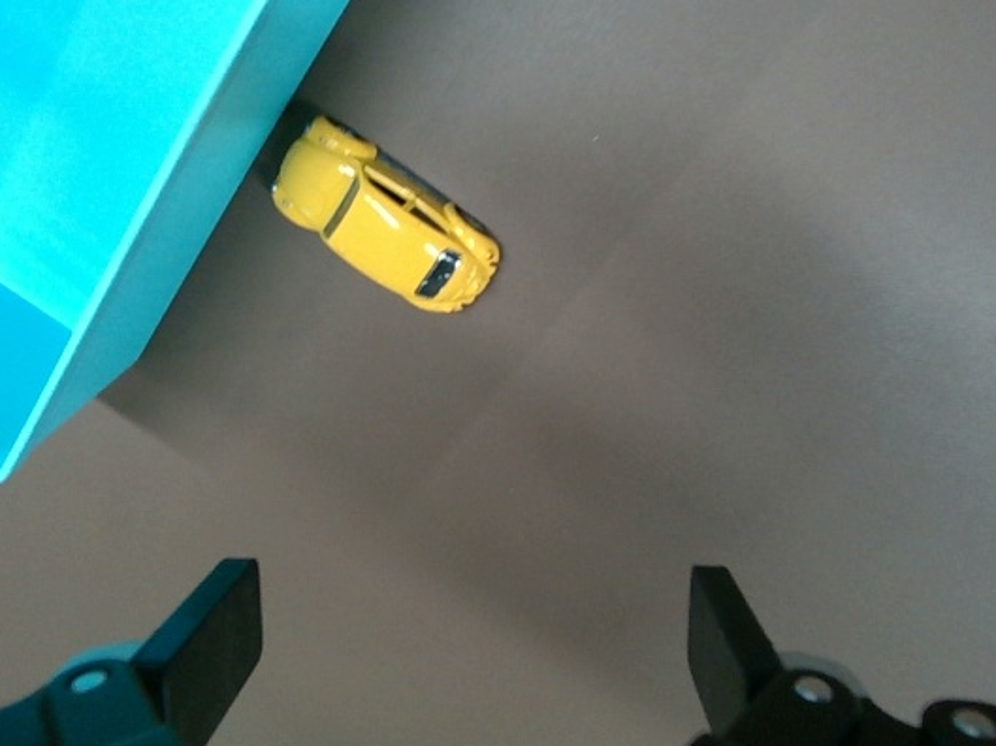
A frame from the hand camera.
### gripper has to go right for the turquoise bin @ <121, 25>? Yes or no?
no

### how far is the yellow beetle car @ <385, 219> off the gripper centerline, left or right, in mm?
48 mm left

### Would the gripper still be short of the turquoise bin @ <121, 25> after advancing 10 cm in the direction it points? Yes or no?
yes

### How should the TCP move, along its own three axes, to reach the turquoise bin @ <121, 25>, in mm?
170 mm left, then 184 mm up, then 178 mm forward

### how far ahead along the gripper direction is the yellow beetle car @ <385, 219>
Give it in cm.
15.2 cm

